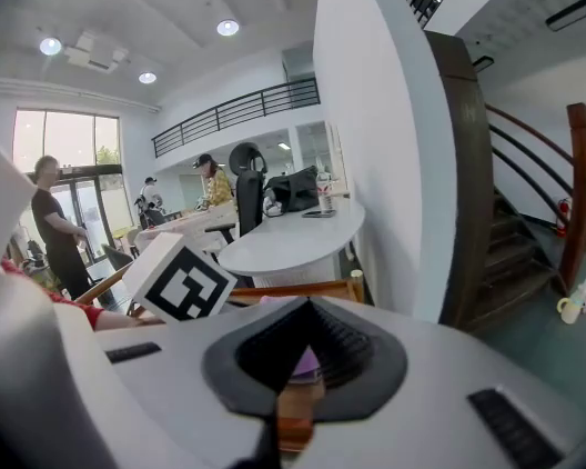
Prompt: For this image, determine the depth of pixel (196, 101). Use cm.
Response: 332.1 centimeters.

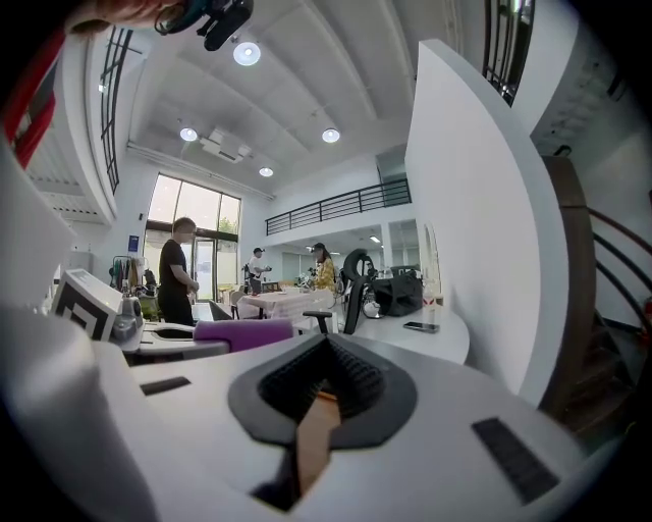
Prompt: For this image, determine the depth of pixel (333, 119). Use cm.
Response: 331.1 centimeters.

